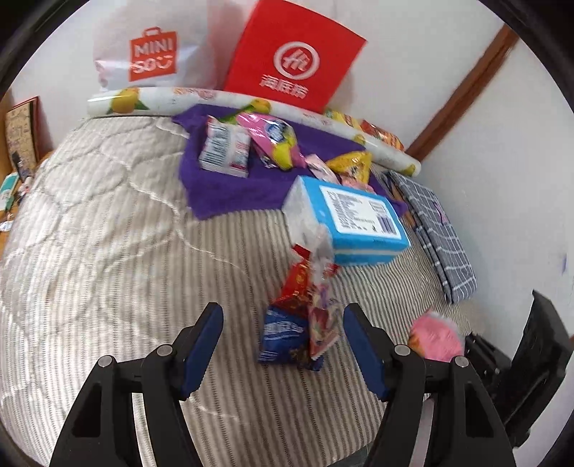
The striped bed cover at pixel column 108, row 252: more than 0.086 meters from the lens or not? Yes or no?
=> yes
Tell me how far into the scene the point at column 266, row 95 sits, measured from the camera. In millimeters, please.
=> 371
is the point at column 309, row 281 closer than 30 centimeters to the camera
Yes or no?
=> yes
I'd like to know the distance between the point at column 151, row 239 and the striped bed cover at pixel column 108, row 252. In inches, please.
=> 1.9
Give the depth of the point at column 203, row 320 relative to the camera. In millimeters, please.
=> 94
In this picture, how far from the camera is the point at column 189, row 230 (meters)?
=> 0.213
